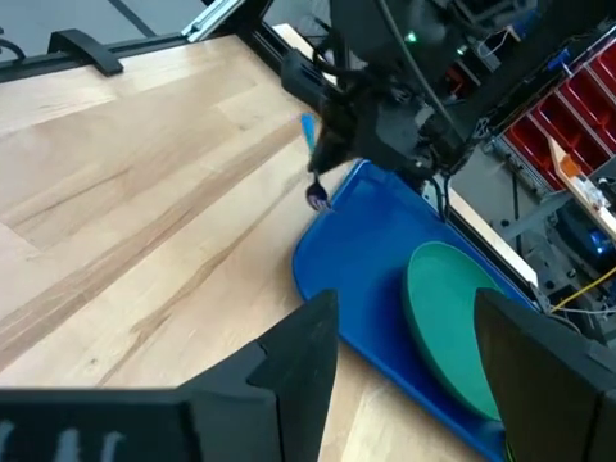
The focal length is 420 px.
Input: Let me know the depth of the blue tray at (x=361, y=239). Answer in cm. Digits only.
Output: 53.2
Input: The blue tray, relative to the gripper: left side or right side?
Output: left
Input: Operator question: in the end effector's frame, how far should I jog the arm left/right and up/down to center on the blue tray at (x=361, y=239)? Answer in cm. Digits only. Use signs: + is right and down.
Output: -1.5, 13.7
